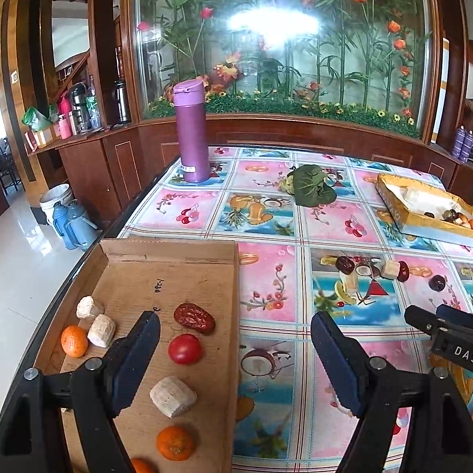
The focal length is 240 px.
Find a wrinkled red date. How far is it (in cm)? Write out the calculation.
Pixel: (190, 316)
Endpoints: (176, 308), (214, 327)
Size in pixels = √((214 − 176)² + (327 − 308)²) = 42 px
Actual size ≈ 4.5 cm
Depth = focal length × actual size / size in pixels = 240 × 4.5 / 42 = 25.7 cm
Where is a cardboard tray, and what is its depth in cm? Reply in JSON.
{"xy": [411, 223], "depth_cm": 34.4}
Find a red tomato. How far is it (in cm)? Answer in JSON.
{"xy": [183, 348], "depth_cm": 20.7}
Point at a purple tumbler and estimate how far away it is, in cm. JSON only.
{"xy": [190, 91], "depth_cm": 38.0}
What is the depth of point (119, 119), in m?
1.31
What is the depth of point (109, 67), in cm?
105.3
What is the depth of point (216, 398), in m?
0.19
